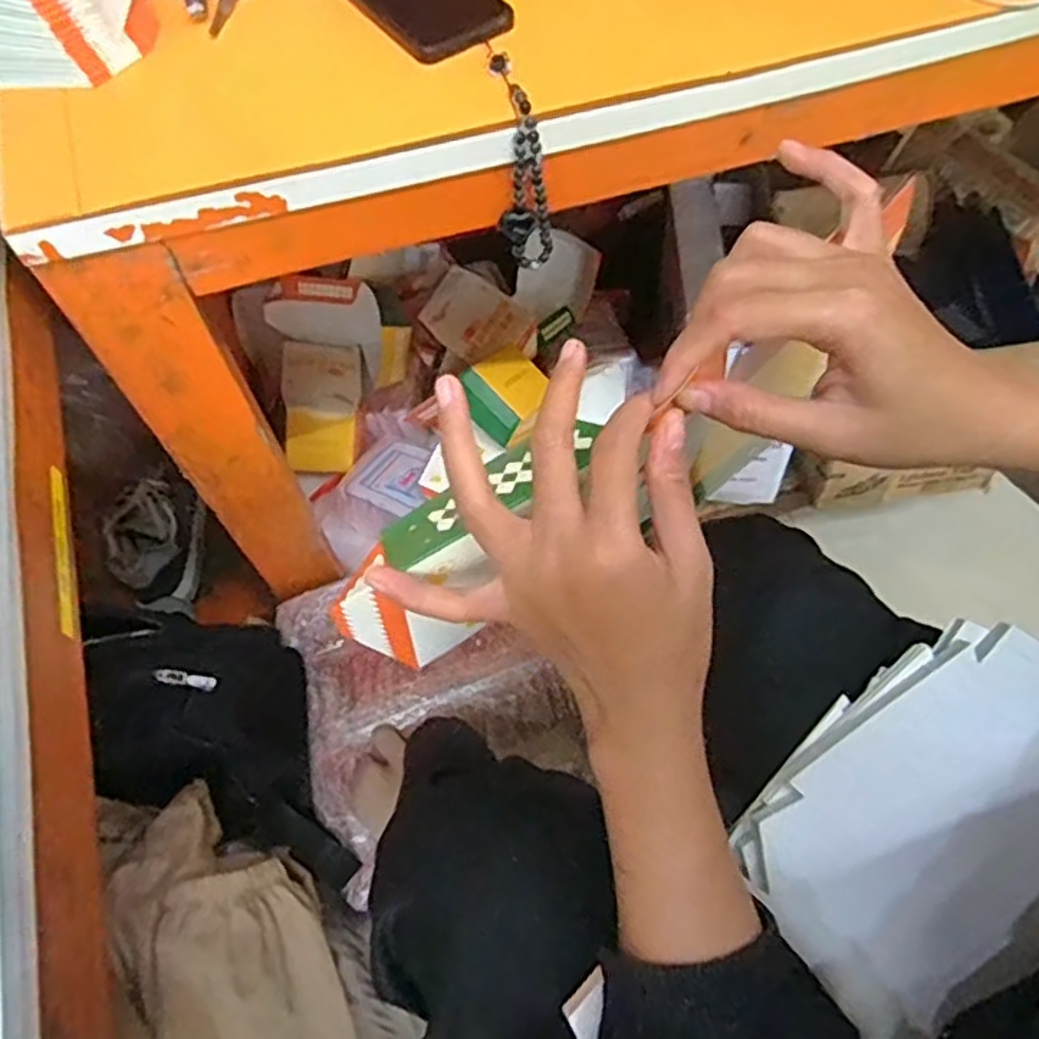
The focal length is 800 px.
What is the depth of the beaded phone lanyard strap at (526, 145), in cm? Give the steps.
Opposite edges: (506, 53), (528, 269)
Real size ≈ 14.6 cm
Size in pixels = √((528 - 506)² + (269 - 53)²) = 217 px
Depth = focal length × real size / size in pixels = 800 × 14.6 / 217 = 53.8 cm
